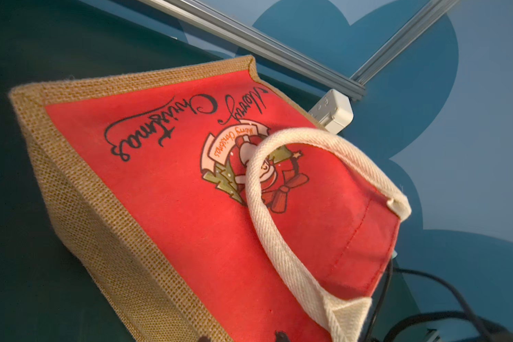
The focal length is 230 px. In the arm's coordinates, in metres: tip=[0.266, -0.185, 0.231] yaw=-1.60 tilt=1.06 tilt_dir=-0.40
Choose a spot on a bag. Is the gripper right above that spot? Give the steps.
Bag: pixel (142, 145)
Spot straight below the gripper: (206, 324)
Offset right in the image ≈ -0.047 m
Offset up in the image ≈ 0.099 m
Image right, in the arm's axes = (cos(yaw), sin(yaw)) = (cos(-1.60), sin(-1.60)) = (-0.029, -1.000)
Image up, in the arm's axes = (-sin(yaw), cos(yaw)) = (1.000, -0.029)
Move = offset right · image right + offset up · image up = -0.047 · (-0.029, -1.000) + 0.099 · (1.000, -0.029) = (0.100, 0.044) m
Goal = tip + move = (0.266, -0.185) + (0.100, 0.044) = (0.366, -0.141) m
Distance to move = √(0.100² + 0.044²) = 0.109 m
Lined up (within 0.02 m)? 0.109 ≥ 0.02, so no
